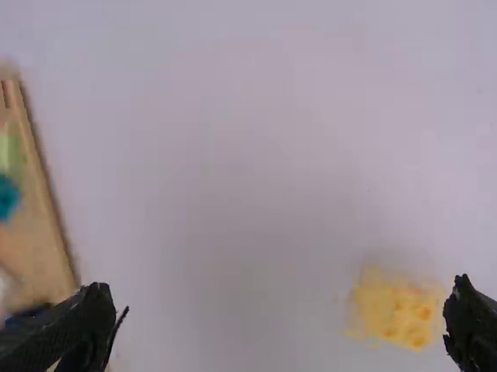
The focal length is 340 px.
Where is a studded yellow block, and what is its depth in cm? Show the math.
Location: (396, 310)
Edge pixels: (391, 343), (399, 272)
Size in pixels = √((399 − 391)² + (343 − 272)²) = 71 px
Real size ≈ 4.3 cm
Distance = focal length × real size ÷ size in pixels = 340 × 4.3 ÷ 71 = 20.6 cm
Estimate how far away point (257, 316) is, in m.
0.239
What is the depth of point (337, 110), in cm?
22.6
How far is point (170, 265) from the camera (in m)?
0.255
